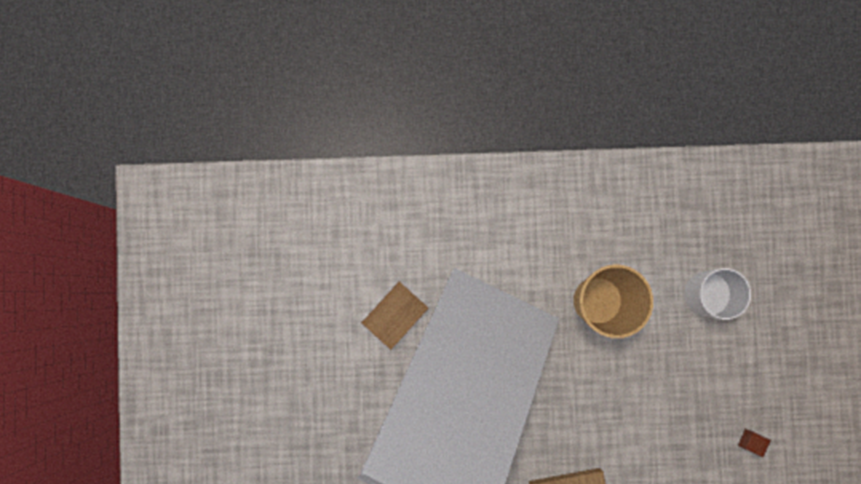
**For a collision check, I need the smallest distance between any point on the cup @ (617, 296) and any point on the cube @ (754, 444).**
approx. 19.2 centimeters

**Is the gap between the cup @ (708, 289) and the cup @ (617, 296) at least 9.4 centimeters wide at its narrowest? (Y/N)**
N

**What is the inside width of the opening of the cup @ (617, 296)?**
approx. 7.2 centimeters

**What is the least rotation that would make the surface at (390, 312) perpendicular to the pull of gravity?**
approx. 0 degrees

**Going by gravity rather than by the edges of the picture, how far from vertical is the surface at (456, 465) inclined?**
approx. 59 degrees

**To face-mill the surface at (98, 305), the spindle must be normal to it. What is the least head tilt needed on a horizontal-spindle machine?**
approx. 0 degrees

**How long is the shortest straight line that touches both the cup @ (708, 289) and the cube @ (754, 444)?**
approx. 13.3 centimeters

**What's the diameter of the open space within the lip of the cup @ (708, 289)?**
approx. 5.3 centimeters

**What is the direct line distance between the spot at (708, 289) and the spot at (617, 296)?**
approx. 10.7 centimeters

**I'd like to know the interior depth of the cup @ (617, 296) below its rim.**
approx. 7.4 centimeters

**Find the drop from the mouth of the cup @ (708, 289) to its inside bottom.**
approx. 4.6 centimeters

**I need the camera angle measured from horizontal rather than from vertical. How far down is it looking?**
approx. 85 degrees

